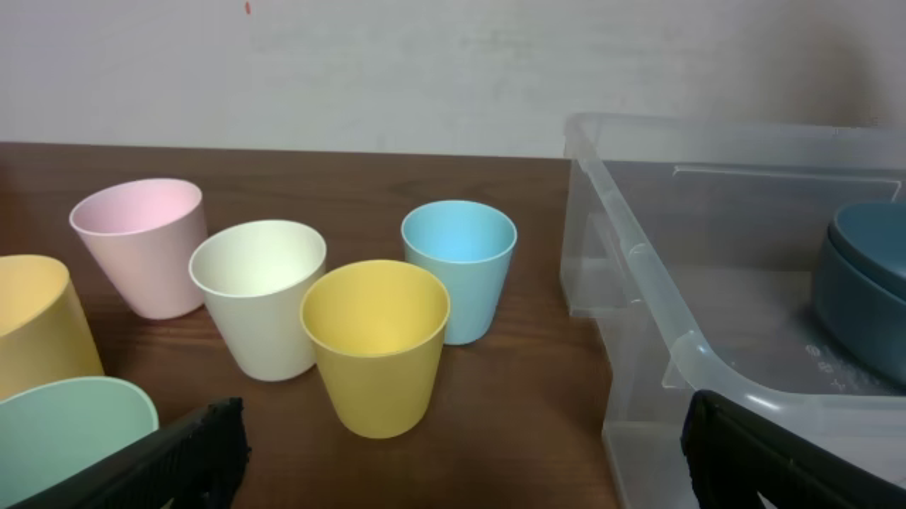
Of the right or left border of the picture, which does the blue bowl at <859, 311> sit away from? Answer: left
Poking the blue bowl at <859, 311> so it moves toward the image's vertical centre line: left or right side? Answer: right
